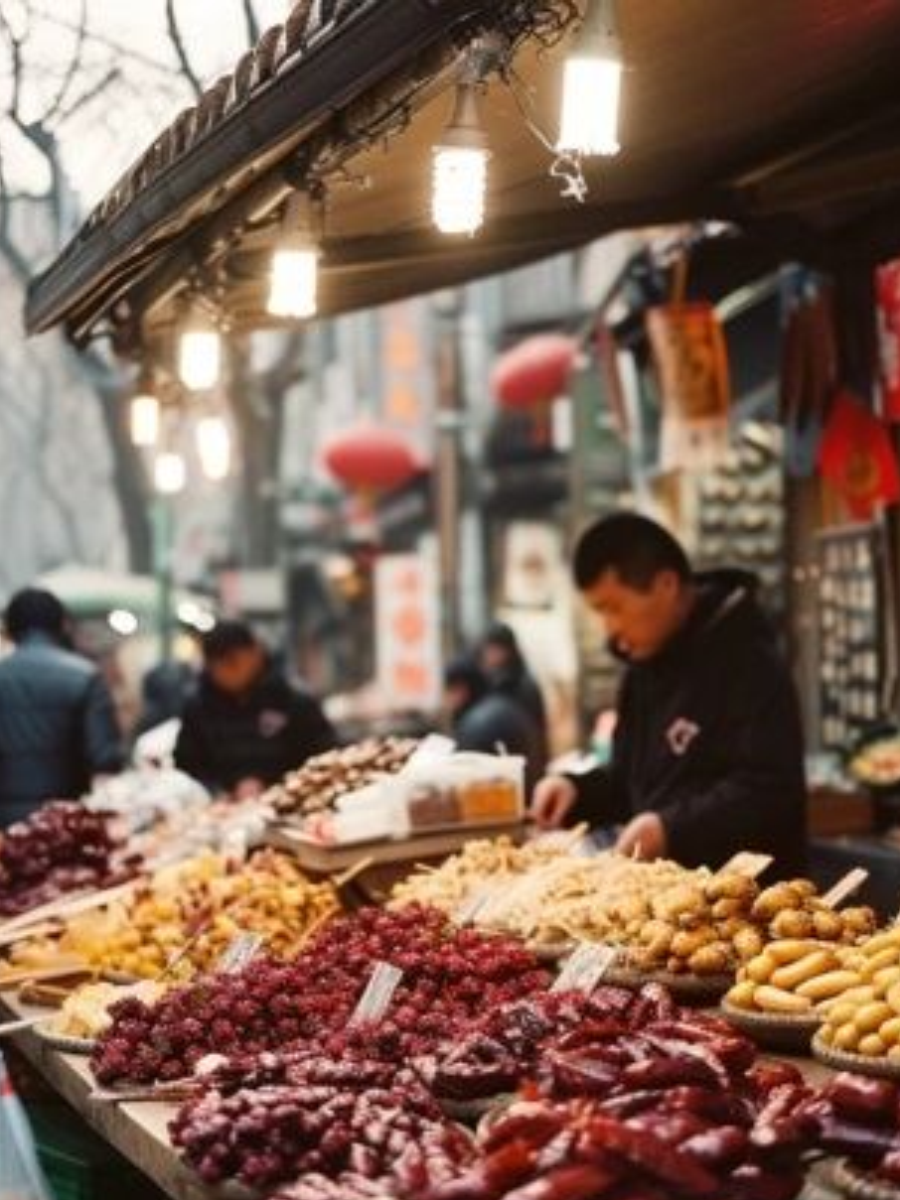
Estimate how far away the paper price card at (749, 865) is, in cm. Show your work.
Opposite edges: (718, 873), (772, 857)
Physical size ~ 17.3 cm
Apparent size = sqrt((772 - 718)**2 + (873 - 857)**2) = 56 px
Focal length ~ 2010 px
Distance from the camera = focal length * physical size / apparent size = 2010 * 17.3 / 56 = 620.9 cm
